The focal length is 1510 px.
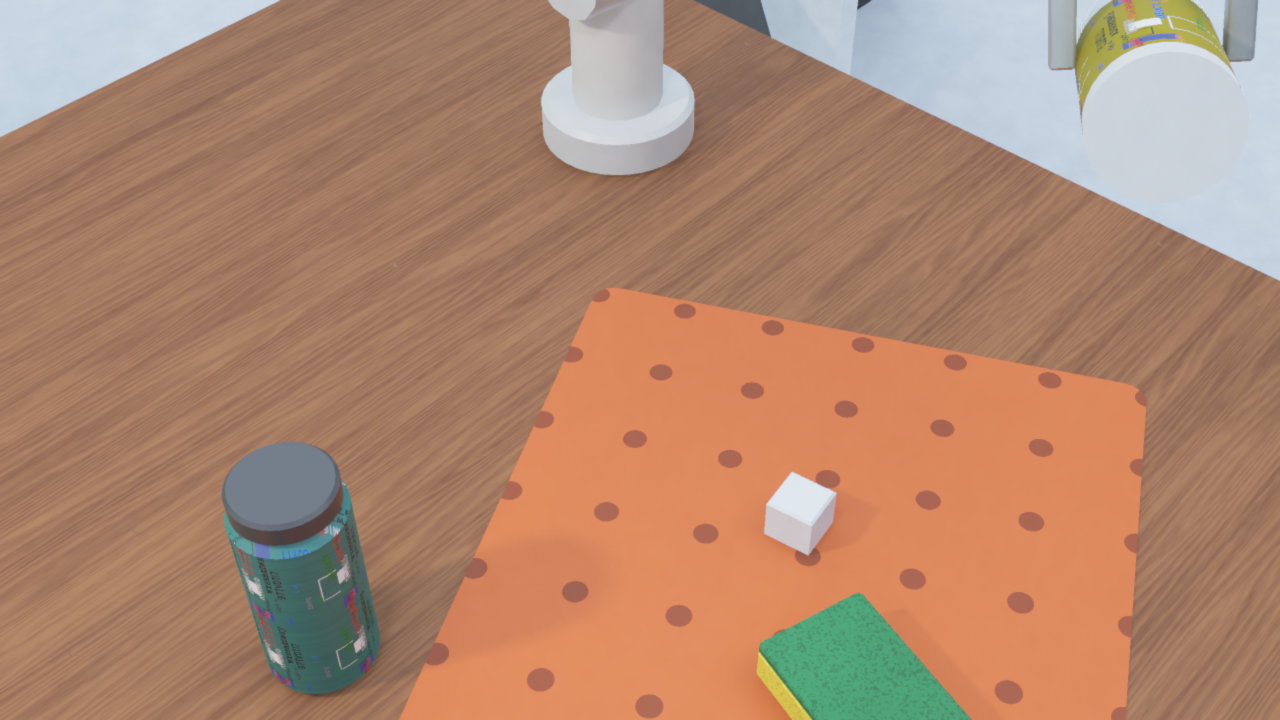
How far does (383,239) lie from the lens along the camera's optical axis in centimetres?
105.5

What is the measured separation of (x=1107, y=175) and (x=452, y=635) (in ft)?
1.362

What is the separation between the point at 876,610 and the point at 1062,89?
7.137 feet

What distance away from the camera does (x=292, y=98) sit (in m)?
1.178

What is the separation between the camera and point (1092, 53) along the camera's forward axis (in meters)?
0.677

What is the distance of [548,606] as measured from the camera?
0.829 metres

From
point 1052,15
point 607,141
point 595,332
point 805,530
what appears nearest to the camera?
point 1052,15

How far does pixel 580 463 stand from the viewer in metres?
0.904

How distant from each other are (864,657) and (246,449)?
39.4 cm

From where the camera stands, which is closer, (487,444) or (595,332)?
(487,444)

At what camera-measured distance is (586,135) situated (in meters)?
1.084

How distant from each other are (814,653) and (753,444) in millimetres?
173

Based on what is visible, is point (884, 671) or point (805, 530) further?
point (805, 530)

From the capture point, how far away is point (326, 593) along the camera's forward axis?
0.733 metres

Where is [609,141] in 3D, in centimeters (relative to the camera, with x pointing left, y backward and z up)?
(2.2, -108.1, 15.7)

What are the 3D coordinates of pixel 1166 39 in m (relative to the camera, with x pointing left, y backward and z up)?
(-0.221, -0.633, 0.135)

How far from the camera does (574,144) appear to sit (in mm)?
1092

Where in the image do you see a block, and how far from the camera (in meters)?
(800, 513), 0.838 meters
